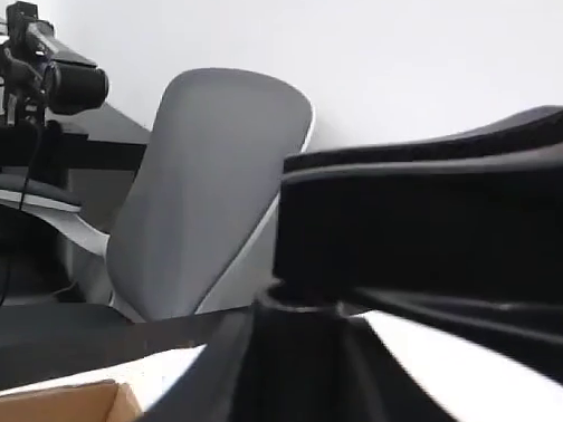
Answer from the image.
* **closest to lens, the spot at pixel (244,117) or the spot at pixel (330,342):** spot at pixel (330,342)
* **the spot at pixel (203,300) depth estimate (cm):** 83.0
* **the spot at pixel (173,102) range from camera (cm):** 108.7
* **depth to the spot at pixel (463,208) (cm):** 9.7
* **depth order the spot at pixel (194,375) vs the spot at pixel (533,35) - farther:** spot at pixel (533,35)
